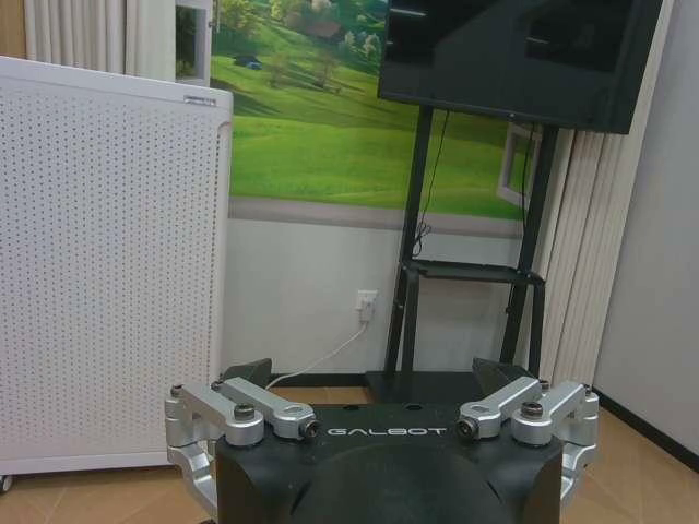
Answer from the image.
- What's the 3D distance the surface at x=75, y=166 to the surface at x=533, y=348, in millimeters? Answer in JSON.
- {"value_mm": 1603}
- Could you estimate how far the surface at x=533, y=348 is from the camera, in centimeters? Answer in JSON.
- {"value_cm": 167.0}
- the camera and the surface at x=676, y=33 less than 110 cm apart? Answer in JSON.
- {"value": false}
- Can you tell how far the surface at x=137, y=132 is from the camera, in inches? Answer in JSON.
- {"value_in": 38.7}
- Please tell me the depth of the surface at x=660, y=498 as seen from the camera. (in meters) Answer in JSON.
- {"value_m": 1.374}
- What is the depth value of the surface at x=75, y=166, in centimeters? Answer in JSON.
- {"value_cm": 96.7}
